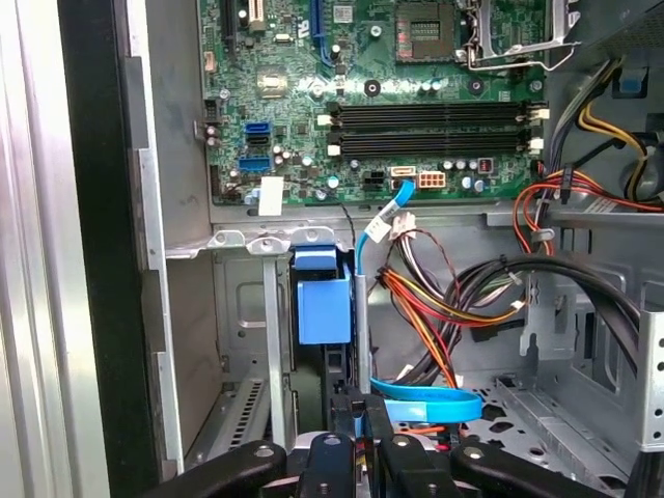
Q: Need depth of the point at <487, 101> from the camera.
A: 29.5 cm
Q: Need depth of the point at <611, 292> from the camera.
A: 21.8 cm
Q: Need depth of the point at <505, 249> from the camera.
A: 32.1 cm
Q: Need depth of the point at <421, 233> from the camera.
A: 31.5 cm
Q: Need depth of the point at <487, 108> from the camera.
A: 29.1 cm
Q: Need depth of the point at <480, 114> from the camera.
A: 29.1 cm
